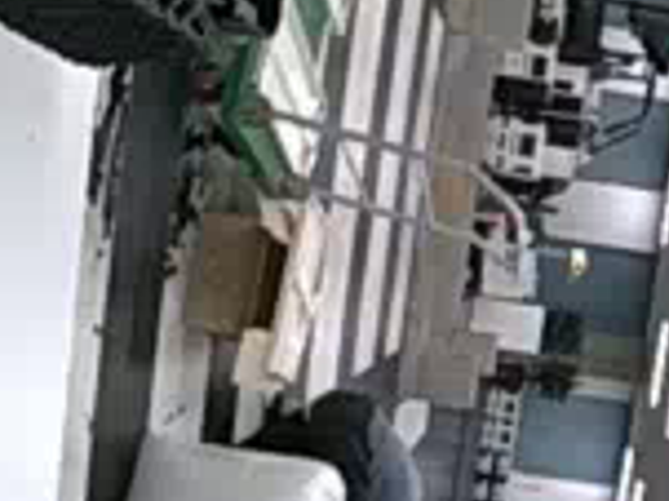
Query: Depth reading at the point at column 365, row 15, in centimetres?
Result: 447 centimeters.
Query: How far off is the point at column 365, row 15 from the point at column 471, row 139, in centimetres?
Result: 298 centimeters.
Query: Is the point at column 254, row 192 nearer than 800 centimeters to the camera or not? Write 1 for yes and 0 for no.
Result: 1
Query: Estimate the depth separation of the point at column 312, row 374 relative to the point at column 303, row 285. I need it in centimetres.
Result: 114 centimeters.
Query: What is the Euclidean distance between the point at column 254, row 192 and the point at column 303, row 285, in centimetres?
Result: 37 centimeters.
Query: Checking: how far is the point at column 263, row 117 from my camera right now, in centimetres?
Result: 259 centimeters.
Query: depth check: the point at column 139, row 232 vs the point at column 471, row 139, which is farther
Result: The point at column 471, row 139.
